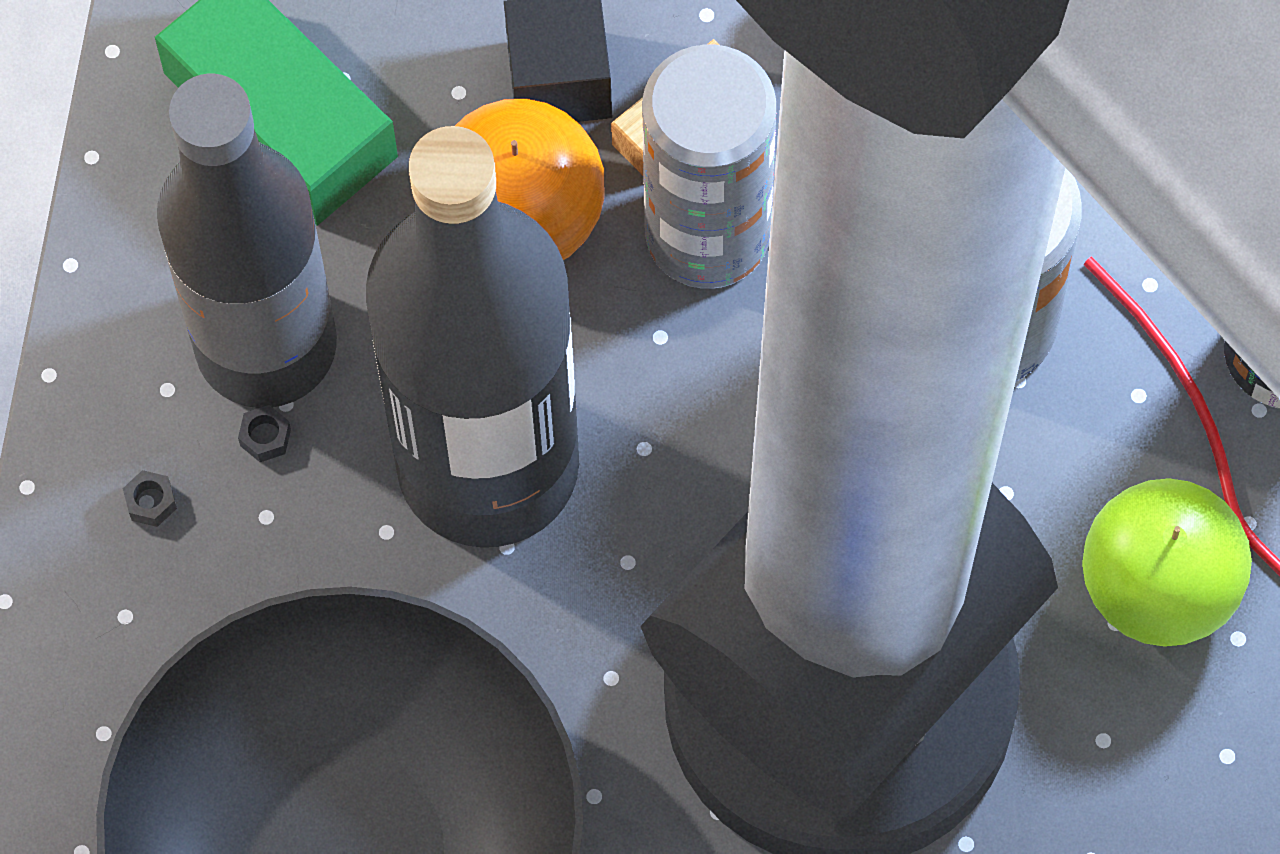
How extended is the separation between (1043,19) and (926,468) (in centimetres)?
38.2

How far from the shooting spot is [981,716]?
68.88 inches

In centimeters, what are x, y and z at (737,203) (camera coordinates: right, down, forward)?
(3.9, -9.0, 177.1)

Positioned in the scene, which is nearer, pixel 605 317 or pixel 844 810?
pixel 844 810

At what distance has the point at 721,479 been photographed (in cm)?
182.3

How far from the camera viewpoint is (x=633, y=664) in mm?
1795

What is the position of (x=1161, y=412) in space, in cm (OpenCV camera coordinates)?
(21.7, -0.6, 183.2)

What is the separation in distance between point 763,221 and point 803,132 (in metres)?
0.606

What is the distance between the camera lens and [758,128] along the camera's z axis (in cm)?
173.2

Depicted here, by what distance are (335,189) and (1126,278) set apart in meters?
0.334

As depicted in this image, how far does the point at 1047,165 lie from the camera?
3.968ft

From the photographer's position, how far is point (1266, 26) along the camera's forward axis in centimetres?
105.4

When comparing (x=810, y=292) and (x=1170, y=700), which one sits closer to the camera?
(x=810, y=292)

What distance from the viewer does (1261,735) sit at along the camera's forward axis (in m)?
1.782

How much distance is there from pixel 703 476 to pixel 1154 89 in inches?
30.80

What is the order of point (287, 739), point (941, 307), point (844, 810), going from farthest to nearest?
1. point (287, 739)
2. point (844, 810)
3. point (941, 307)

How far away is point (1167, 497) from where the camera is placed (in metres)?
1.757
